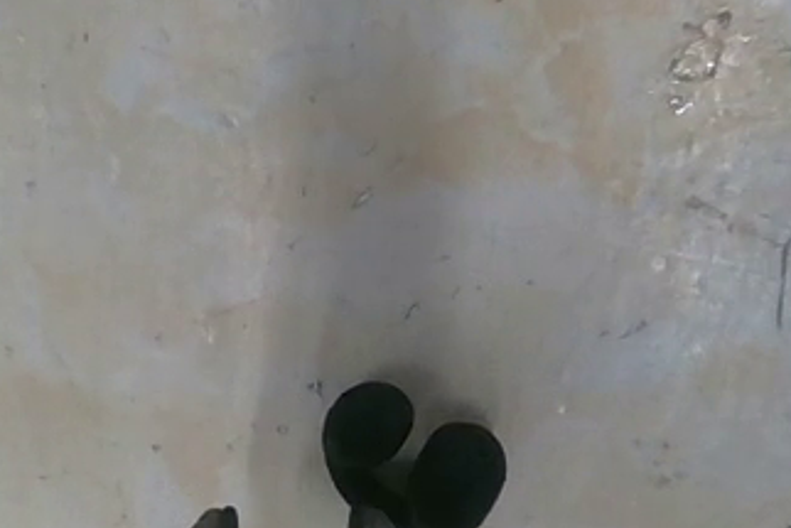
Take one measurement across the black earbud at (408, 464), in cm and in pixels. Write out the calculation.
True size ≈ 2.7 cm
Endpoints: (325, 425), (491, 503)
Size in the image = √((491 − 325)² + (503 − 425)²) = 183 px
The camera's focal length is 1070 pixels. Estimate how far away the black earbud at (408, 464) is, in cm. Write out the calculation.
Depth = focal length × true size / size in the image = 1070 × 2.7 / 183 = 15.8 cm
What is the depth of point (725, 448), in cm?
15.4
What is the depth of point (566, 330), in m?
0.149
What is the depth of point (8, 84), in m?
0.145
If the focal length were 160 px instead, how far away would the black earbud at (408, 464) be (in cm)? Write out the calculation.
Depth = focal length × true size / size in the image = 160 × 2.7 / 183 = 2.4 cm
